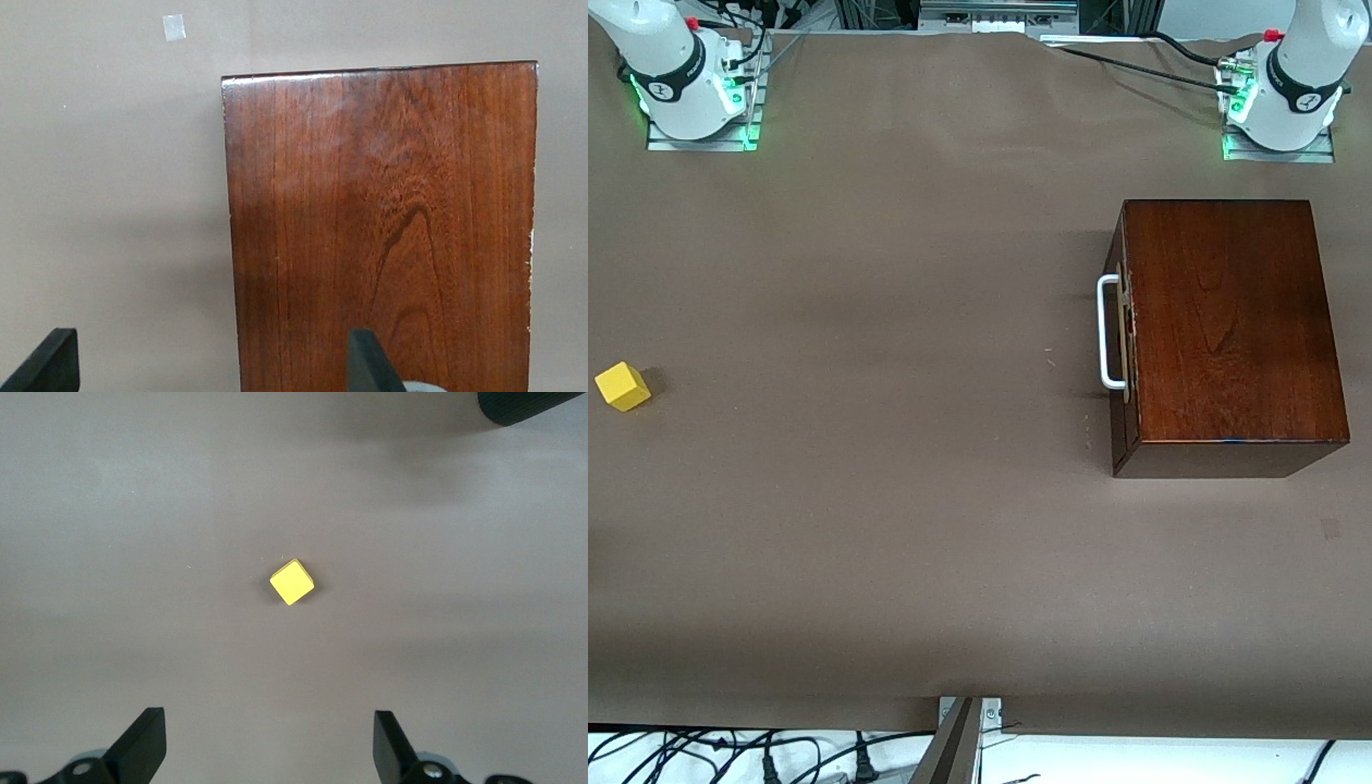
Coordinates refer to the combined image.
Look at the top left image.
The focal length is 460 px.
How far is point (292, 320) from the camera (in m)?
0.39
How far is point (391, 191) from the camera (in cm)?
37.6
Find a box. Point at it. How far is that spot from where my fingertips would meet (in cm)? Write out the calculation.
Where the fingertips would meet: at (214, 344), depth: about 16.4 cm
Box: at (381, 237), depth: about 38.1 cm
Ahead = object depth - fingertip depth = 38.1 - 16.4 = 21.7 cm
Right of the fingertips: about 12.6 cm
Down from the fingertips: about -0.7 cm
Distance = sqrt(ahead^2 + right^2 + down^2) = sqrt(21.7^2 + 12.6^2 + (-0.7)^2) = 25.1 cm
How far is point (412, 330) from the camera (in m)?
0.39
